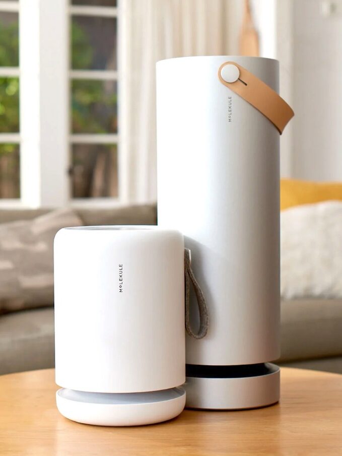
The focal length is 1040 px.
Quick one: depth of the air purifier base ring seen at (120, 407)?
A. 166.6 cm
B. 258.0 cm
A. 166.6 cm
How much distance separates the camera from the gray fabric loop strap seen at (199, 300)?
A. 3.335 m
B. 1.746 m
B. 1.746 m
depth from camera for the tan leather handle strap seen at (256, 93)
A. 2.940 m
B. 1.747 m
B. 1.747 m
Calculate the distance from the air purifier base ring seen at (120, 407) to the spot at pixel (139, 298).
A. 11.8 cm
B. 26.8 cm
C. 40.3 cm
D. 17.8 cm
D. 17.8 cm
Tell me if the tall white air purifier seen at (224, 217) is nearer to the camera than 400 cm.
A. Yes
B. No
A. Yes
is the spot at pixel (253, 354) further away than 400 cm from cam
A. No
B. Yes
A. No
